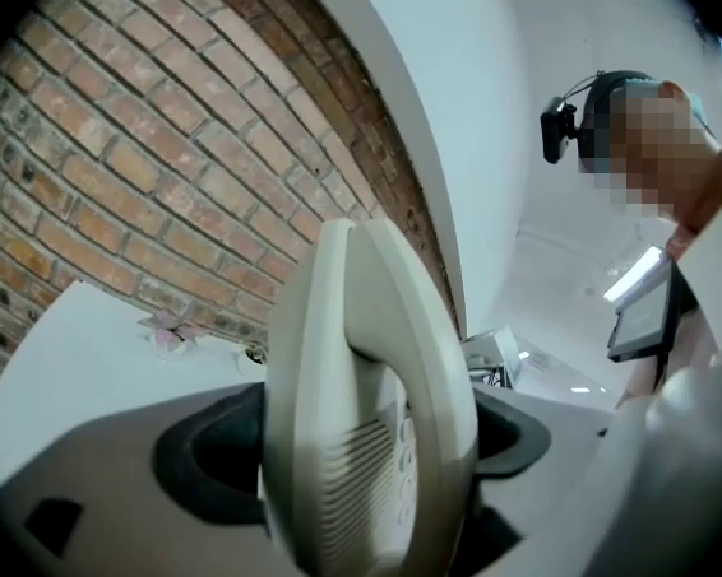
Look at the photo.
the spot at pixel x=499, y=260 depth from viewpoint (cm) = 152.5
d_depth(the spot at pixel x=528, y=210, the spot at pixel x=410, y=191) (cm) = 120.4
range to the spot at pixel x=480, y=269 (cm) = 111.5
3D distance between the spot at pixel x=499, y=260 and the spot at pixel x=410, y=191 (cm) = 143.3
